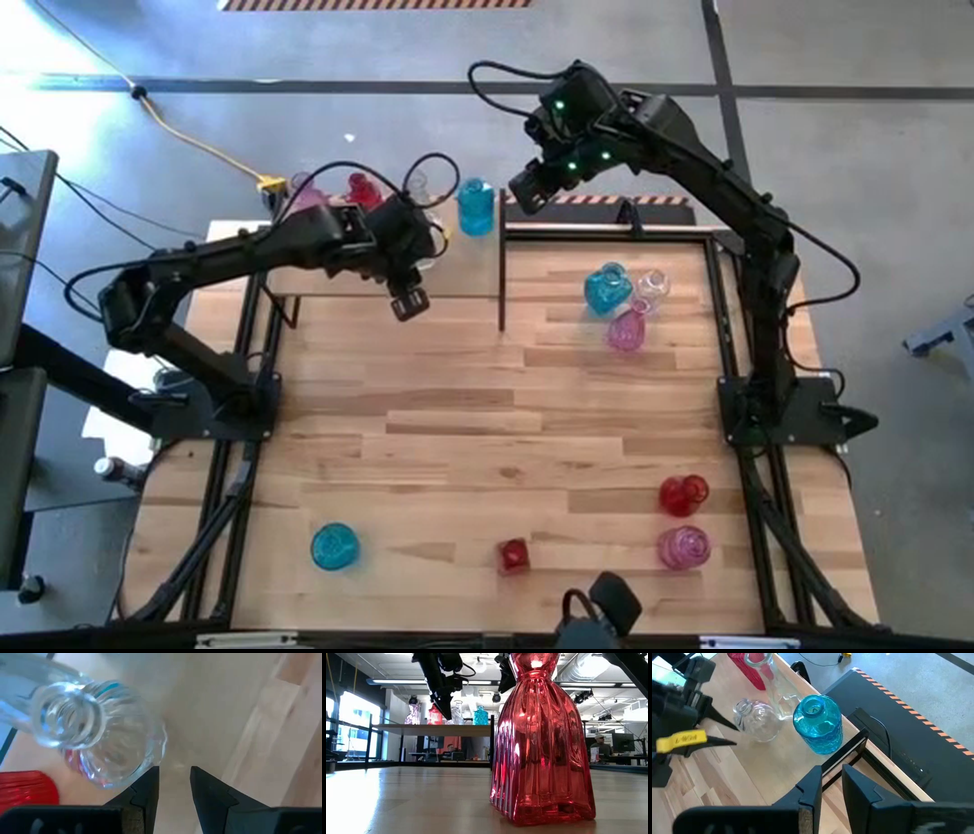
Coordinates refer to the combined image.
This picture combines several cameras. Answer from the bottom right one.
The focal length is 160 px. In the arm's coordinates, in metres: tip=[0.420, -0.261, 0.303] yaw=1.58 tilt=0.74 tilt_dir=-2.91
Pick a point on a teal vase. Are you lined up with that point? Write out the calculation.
Teal vase: pixel (818, 723)
Going straight down, the gripper lands at: (843, 790)
Gap right in the image ≈ -0.021 m
Gap up in the image ≈ 0.070 m
Image right, in the arm's axes = (cos(yaw), sin(yaw)) = (cos(1.58), sin(1.58)) = (-0.009, 1.000)
Image up, in the arm's axes = (-sin(yaw), cos(yaw)) = (-1.000, -0.009)
Move = gap right × image right + gap up × image up = -0.021 × (-0.009, 1.000) + 0.070 × (-1.000, -0.009) = (-0.070, -0.022) m
Goal = tip + move = (0.420, -0.261) + (-0.070, -0.022) = (0.350, -0.283) m
Distance to move = √((-0.070)² + (-0.022)²) = 0.073 m
Lined up (within 0.02 m)? 0.073 ≥ 0.02, so no
